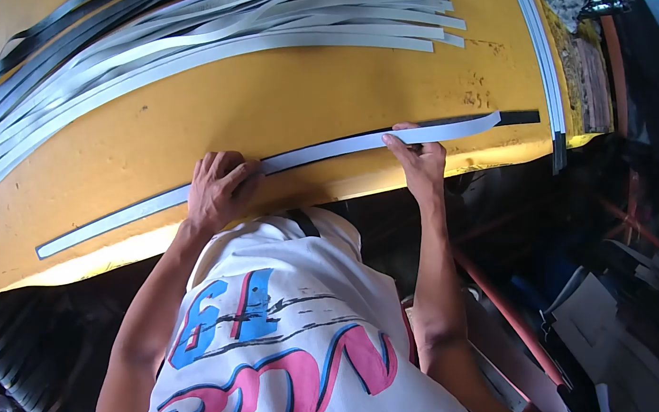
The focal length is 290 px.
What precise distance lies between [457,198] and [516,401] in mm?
1098

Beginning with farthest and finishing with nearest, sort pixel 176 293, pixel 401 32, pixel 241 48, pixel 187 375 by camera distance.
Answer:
pixel 401 32, pixel 241 48, pixel 176 293, pixel 187 375

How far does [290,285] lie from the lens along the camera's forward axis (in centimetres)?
29.6

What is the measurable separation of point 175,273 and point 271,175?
0.215 metres

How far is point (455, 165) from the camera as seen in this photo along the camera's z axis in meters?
0.576

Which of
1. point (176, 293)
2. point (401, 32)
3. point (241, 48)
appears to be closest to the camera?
point (176, 293)

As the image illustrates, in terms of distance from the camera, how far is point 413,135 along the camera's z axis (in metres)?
0.425

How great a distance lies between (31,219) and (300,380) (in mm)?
629

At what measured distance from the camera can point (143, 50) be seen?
1.163 feet

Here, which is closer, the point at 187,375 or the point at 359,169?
the point at 187,375

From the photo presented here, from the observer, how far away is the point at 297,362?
0.690ft

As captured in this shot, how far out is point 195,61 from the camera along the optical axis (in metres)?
0.394

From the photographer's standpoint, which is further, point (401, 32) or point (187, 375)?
point (401, 32)

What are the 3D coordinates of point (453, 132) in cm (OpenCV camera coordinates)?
(18.8, -11.4, 40.4)

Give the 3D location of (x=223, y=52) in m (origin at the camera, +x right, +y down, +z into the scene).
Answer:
(-0.160, -0.253, 0.401)

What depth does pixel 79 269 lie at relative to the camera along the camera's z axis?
1.413 feet

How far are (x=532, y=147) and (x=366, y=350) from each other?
25.32 inches

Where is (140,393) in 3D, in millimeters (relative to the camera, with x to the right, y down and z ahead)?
(-199, 200, 216)

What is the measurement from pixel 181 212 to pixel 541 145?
0.816 m

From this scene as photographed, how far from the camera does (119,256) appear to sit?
0.455 metres

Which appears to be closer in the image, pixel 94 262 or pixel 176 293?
pixel 176 293

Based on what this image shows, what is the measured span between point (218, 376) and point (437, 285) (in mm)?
327

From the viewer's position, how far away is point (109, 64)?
0.341 m
